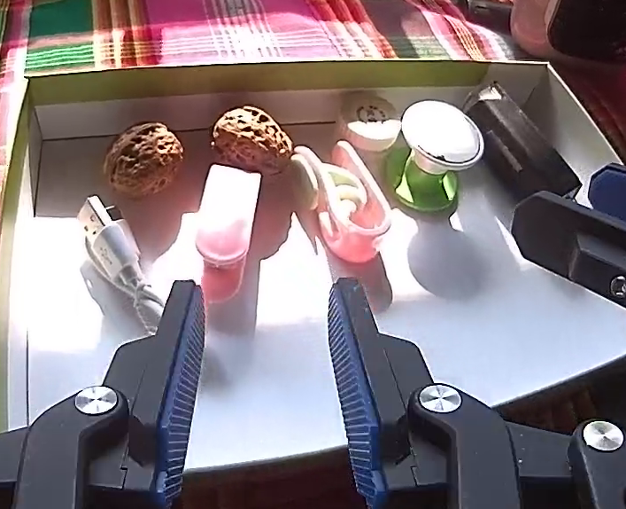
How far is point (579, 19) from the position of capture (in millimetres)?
273

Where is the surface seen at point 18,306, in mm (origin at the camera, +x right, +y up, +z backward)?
(-90, -19, -152)

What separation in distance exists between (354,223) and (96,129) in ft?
0.363

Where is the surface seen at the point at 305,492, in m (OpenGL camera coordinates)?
(-0.001, -0.072, -0.155)

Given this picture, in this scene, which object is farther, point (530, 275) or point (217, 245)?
point (530, 275)

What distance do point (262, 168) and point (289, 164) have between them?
0.043 feet

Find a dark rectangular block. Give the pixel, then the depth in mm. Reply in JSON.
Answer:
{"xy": [521, 143], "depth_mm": 217}

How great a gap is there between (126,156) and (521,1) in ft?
0.802

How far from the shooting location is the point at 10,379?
0.134 m

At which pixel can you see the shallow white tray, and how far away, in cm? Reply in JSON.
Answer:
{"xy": [266, 405], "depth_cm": 16.7}

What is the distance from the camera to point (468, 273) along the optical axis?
208mm

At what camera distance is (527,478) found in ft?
0.240

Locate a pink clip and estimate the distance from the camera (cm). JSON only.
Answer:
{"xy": [230, 215], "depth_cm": 17.5}

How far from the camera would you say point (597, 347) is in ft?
0.652

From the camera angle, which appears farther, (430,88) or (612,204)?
(430,88)

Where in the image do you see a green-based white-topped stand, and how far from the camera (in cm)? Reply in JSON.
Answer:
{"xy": [428, 157], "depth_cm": 19.5}

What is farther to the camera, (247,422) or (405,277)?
(405,277)

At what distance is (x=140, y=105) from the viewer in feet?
0.667

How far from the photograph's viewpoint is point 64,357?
0.160 metres

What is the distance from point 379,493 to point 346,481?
92 mm

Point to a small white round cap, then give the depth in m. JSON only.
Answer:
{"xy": [370, 121], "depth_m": 0.217}

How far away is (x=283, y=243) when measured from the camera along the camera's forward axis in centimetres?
20.1

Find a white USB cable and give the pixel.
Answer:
(115,254)
